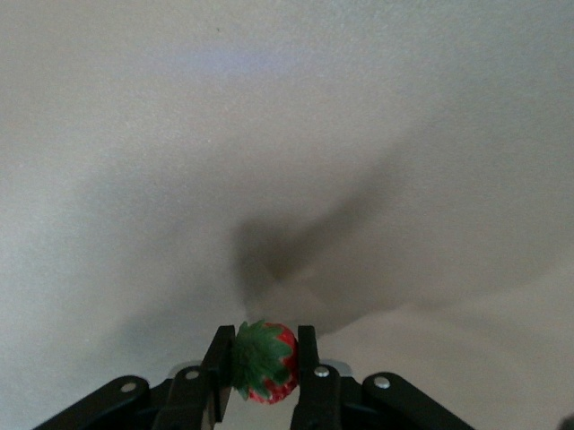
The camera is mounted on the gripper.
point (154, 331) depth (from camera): 177 mm
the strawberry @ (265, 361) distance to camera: 135 mm
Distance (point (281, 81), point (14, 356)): 204 mm
